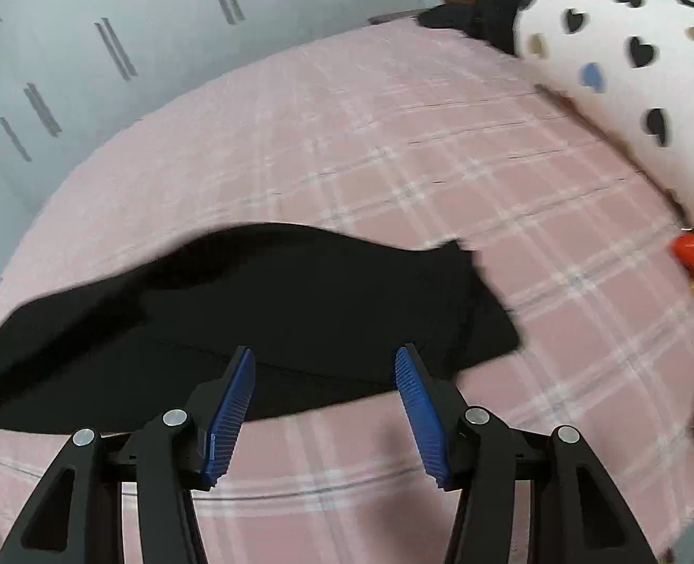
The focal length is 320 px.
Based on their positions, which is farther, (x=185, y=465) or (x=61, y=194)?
(x=61, y=194)

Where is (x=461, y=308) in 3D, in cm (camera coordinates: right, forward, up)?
(8.8, 23.8, -2.0)

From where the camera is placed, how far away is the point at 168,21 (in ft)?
4.203

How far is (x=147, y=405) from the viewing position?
0.242 meters

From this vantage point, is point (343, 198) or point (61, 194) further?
point (61, 194)

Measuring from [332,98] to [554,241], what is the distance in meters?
0.496

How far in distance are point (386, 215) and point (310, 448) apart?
0.746 ft

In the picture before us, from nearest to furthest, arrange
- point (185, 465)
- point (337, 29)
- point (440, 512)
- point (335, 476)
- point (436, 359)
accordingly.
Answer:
point (185, 465) → point (440, 512) → point (335, 476) → point (436, 359) → point (337, 29)

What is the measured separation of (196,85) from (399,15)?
138.1cm

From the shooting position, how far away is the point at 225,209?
1.332ft

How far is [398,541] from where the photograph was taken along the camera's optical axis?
0.151 meters

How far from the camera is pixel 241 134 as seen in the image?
559 mm

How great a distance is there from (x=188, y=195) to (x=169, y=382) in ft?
1.076

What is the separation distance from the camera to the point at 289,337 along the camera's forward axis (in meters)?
0.258

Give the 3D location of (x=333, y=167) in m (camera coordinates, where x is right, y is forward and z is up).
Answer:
(-0.017, 0.402, 0.148)

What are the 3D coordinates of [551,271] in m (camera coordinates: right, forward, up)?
(0.174, 0.238, 0.007)

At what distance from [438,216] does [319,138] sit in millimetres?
257

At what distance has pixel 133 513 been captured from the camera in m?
0.179

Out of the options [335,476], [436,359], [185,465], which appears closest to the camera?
[185,465]

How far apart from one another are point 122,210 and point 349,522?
0.635 meters

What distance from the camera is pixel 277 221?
0.358 m

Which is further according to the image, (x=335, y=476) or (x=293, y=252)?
(x=293, y=252)

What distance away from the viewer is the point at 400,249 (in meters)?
0.288
